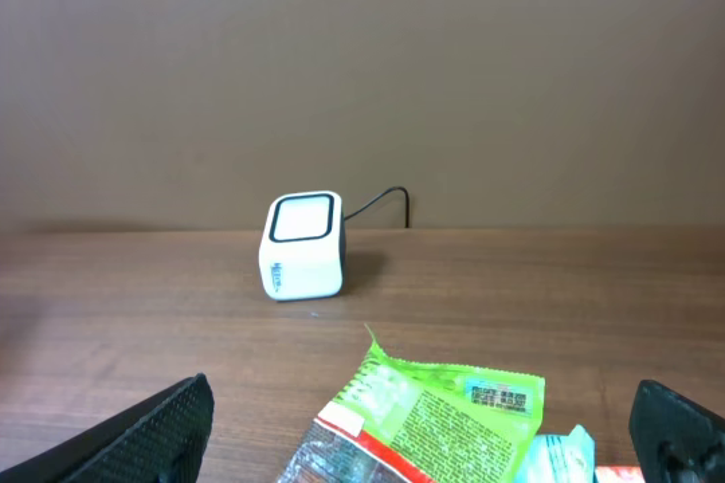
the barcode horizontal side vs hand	right
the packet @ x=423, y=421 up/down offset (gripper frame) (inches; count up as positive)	-5.0
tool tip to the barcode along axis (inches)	4.6
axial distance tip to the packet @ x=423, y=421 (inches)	4.4
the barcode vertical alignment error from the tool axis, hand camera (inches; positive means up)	-4.6
